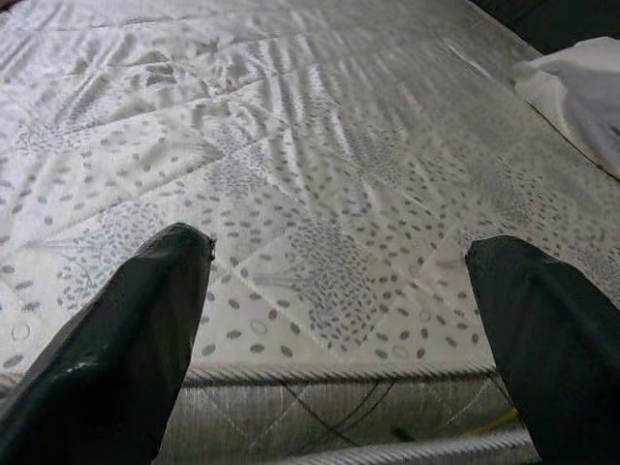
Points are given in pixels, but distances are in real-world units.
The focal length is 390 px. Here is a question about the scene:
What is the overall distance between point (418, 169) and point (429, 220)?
9.0cm

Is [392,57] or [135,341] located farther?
[392,57]

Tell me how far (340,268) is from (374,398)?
98mm

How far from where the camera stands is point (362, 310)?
28.7cm

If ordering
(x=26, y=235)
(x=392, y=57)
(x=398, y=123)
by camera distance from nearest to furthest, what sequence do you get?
1. (x=26, y=235)
2. (x=398, y=123)
3. (x=392, y=57)

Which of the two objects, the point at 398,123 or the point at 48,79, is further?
the point at 398,123

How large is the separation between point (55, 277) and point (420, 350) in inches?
9.67

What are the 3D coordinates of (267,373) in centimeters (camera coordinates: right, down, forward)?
(-2.6, 8.6, 23.7)

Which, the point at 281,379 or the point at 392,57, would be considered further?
the point at 392,57

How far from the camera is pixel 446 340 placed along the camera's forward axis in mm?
289

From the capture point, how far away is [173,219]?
300 millimetres

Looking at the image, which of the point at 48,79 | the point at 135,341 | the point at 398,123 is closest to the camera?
the point at 135,341

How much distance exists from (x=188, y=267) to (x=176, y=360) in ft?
0.062

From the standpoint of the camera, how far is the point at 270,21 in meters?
0.686

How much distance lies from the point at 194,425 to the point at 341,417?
90mm

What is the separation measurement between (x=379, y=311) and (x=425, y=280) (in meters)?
0.060

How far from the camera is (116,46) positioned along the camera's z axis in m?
0.478

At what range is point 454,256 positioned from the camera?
0.359 metres

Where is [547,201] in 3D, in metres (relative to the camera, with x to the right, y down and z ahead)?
(0.295, -0.035, 0.489)

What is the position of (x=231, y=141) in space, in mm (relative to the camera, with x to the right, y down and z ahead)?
(-80, -88, 394)

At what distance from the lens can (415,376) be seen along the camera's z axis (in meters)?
0.265

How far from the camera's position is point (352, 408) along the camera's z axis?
25.1 centimetres

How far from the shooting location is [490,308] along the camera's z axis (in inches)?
3.66
